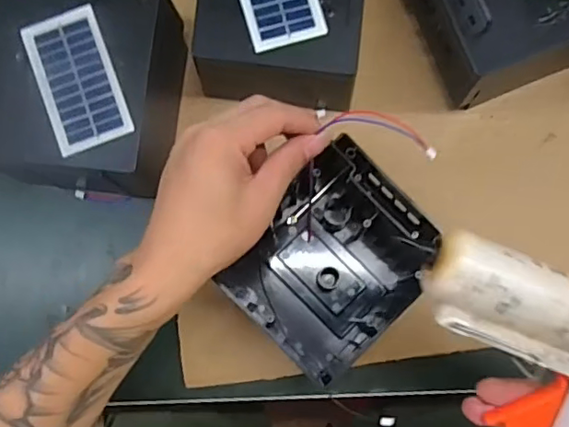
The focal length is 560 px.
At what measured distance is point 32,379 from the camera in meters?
0.33

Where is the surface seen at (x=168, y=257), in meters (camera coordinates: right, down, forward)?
(-0.067, 0.027, 0.330)

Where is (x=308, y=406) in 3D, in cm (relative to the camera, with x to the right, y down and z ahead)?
(3.7, 28.5, 79.3)

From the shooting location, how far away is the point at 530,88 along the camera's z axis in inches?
18.56

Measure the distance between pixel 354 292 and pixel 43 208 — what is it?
25.4cm

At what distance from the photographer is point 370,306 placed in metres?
0.43

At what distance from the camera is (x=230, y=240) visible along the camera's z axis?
1.103ft

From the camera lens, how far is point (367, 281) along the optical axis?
43.7 centimetres

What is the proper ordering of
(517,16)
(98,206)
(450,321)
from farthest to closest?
1. (98,206)
2. (517,16)
3. (450,321)

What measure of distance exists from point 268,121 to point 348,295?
0.16 m

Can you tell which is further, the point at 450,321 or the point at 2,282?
the point at 2,282

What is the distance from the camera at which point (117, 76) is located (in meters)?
0.40

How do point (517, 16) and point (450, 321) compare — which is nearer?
point (450, 321)

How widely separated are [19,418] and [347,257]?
253 mm

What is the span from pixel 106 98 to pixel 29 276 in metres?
0.16

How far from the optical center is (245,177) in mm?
341

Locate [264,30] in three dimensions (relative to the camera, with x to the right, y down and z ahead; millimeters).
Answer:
(-12, -123, 399)

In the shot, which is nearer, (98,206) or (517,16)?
(517,16)

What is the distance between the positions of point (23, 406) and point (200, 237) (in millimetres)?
143

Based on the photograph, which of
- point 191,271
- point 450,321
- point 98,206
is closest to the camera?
point 450,321

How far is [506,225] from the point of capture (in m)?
0.46

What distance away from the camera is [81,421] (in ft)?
1.13

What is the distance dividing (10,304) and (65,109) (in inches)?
6.52
